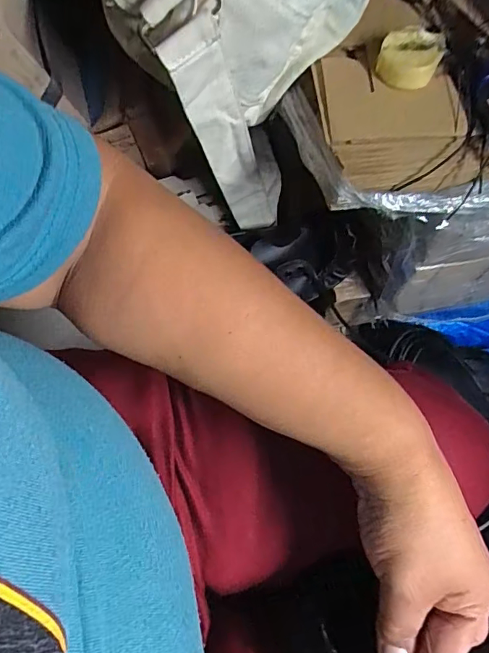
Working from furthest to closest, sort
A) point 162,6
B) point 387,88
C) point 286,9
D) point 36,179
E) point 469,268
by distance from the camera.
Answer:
point 469,268, point 387,88, point 286,9, point 162,6, point 36,179

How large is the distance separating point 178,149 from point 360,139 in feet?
0.85

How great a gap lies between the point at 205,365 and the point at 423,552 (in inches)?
5.28

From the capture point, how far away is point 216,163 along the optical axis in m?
0.46

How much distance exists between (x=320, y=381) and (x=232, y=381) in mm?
42

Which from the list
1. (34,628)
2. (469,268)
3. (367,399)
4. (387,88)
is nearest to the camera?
(34,628)

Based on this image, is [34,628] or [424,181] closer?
[34,628]

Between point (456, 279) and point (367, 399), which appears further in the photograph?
point (456, 279)

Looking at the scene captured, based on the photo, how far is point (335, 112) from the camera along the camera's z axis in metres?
0.38

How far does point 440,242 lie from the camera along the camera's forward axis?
456mm

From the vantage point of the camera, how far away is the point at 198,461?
0.29 m

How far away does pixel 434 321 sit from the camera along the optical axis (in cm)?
75.4

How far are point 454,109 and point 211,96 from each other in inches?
7.46

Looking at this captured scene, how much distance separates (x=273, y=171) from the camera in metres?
0.63

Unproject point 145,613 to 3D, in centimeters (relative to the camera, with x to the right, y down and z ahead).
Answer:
(-3.7, 10.5, 17.7)

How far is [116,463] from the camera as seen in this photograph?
208mm

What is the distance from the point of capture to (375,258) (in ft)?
1.85

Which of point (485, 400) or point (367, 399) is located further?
point (485, 400)

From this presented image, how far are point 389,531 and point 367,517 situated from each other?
13 millimetres

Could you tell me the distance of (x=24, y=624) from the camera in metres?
0.12

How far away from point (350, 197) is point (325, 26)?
135 millimetres

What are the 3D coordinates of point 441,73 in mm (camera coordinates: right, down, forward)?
(159, -204, 389)

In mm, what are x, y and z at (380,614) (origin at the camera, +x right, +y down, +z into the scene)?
(69, 147, 246)
